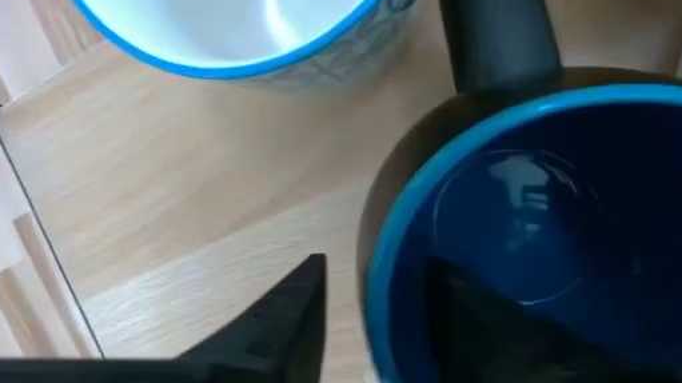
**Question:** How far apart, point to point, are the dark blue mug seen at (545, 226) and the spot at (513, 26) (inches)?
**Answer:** 3.1 in

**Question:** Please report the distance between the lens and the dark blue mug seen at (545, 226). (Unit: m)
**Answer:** 0.140 m

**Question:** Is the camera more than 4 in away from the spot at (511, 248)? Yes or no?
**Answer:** yes

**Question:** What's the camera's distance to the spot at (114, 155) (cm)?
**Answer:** 21.0 cm

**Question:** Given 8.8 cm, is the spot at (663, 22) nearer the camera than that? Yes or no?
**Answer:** no

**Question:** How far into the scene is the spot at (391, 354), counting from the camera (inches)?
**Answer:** 3.1 in

